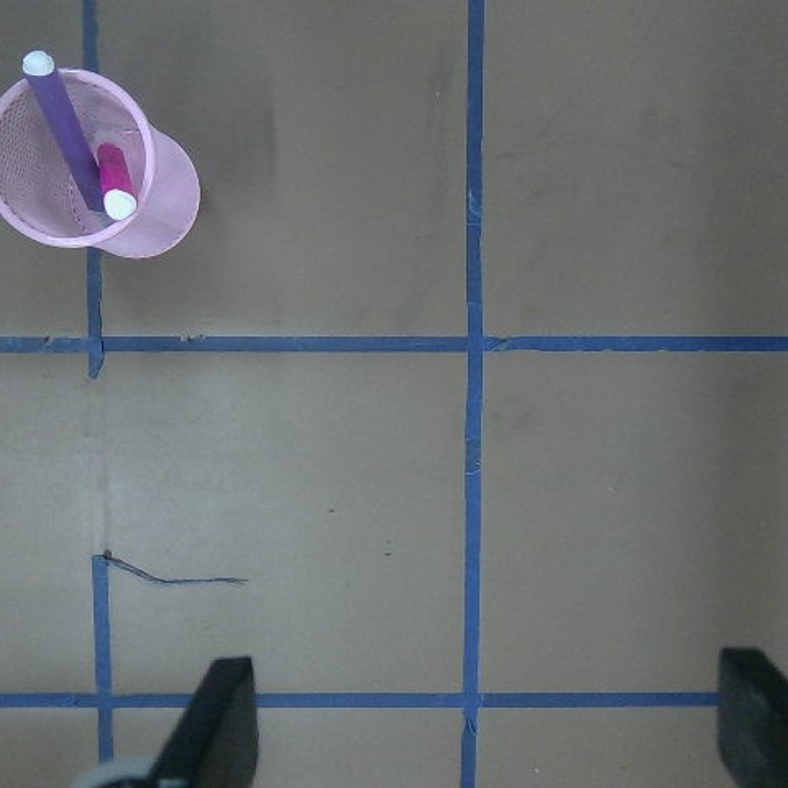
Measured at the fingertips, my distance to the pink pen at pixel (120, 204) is 0.327 meters.
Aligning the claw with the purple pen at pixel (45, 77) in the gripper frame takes 0.185 meters left and 0.179 meters up.
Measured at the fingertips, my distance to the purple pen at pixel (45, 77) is 0.329 meters.
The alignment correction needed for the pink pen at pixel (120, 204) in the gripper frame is 0.169 meters left and 0.129 meters up.
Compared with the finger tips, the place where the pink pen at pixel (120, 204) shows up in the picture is higher.
